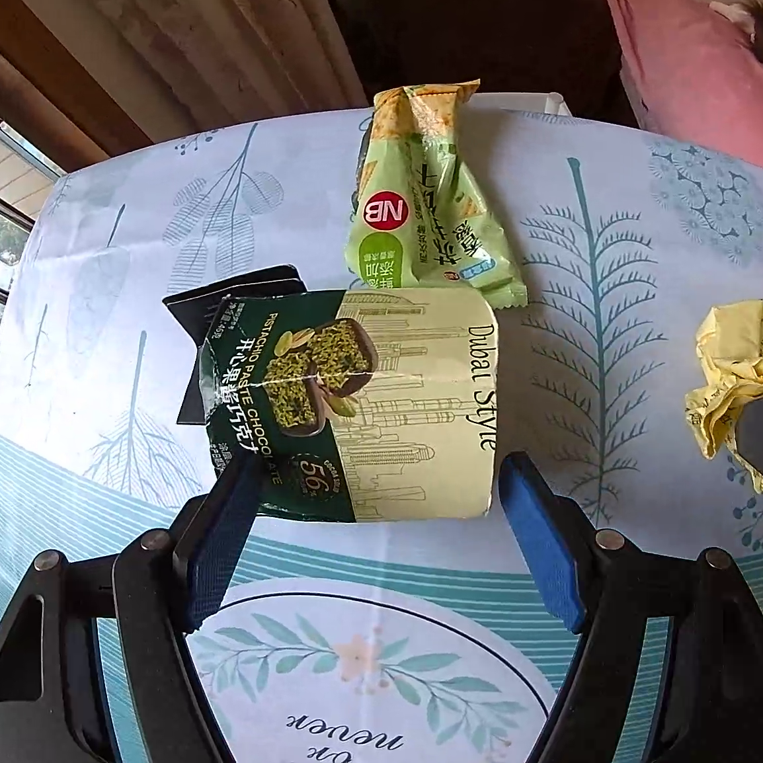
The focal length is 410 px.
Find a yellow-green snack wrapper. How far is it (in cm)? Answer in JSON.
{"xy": [426, 227], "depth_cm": 16.1}
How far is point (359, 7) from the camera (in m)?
0.64
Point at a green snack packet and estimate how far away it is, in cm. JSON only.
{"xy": [363, 397], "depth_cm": 10.7}
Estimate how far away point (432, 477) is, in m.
0.11
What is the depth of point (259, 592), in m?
0.15
